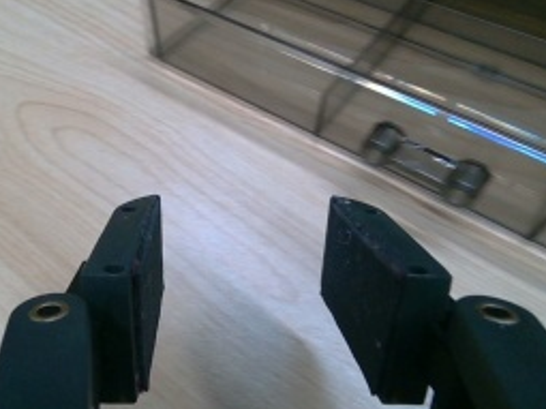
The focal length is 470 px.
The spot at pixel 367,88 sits 7 inches from the camera.
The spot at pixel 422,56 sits 8 inches from the camera.
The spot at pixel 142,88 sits 7 inches from the camera.
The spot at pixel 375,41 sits 8 inches from the camera.
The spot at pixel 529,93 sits 7 inches from the camera.
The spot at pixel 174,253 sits 5 inches from the camera.
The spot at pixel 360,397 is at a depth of 4 inches.
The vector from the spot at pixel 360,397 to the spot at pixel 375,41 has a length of 6 inches.
